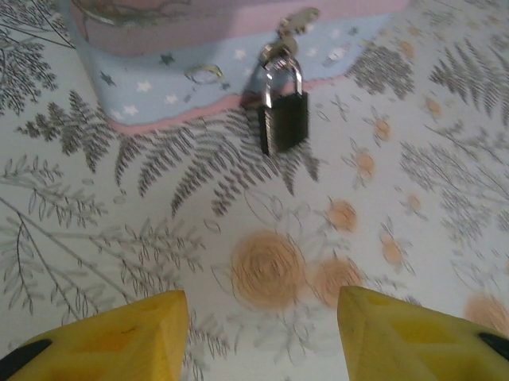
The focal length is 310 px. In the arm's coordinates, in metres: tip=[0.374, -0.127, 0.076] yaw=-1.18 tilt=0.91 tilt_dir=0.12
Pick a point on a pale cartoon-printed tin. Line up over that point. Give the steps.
Pale cartoon-printed tin: at (160, 75)
Going straight down, the gripper lands at: (221, 312)
Gap right in the image ≈ -0.039 m
Gap up in the image ≈ 0.091 m
Image right, in the arm's axes = (cos(yaw), sin(yaw)) = (cos(-1.18), sin(-1.18)) = (0.381, -0.925)
Image up, in the arm's axes = (-sin(yaw), cos(yaw)) = (0.925, 0.381)
Move = gap right × image right + gap up × image up = -0.039 × (0.381, -0.925) + 0.091 × (0.925, 0.381) = (0.069, 0.071) m
Goal = tip + move = (0.374, -0.127) + (0.069, 0.071) = (0.443, -0.056) m
Distance to move = √(0.069² + 0.071²) = 0.099 m
Lined up already (within 0.02 m)? 0.099 ≥ 0.02, so no
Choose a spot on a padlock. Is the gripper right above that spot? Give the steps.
Padlock: at (283, 118)
Going straight down, the gripper lands at: (221, 312)
Gap right in the image ≈ 0.025 m
Gap up in the image ≈ 0.097 m
Image right, in the arm's axes = (cos(yaw), sin(yaw)) = (cos(-1.18), sin(-1.18)) = (0.381, -0.925)
Image up, in the arm's axes = (-sin(yaw), cos(yaw)) = (0.925, 0.381)
Move = gap right × image right + gap up × image up = 0.025 × (0.381, -0.925) + 0.097 × (0.925, 0.381) = (0.099, 0.014) m
Goal = tip + move = (0.374, -0.127) + (0.099, 0.014) = (0.473, -0.113) m
Distance to move = √(0.099² + 0.014²) = 0.100 m
Lined up (within 0.02 m)? 0.100 ≥ 0.02, so no
